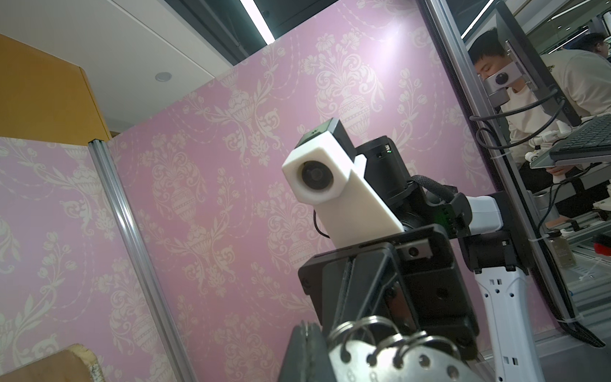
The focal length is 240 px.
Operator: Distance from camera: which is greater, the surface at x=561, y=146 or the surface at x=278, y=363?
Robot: The surface at x=278, y=363
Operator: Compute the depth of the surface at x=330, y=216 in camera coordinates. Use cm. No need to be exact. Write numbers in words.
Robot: Seventeen centimetres
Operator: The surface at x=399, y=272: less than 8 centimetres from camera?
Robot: No
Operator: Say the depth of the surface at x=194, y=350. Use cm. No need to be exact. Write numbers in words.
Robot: Seventy-five centimetres
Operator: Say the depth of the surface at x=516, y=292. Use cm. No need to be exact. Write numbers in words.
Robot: Thirty-seven centimetres
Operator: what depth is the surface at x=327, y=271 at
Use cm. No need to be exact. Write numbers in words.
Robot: Sixteen centimetres
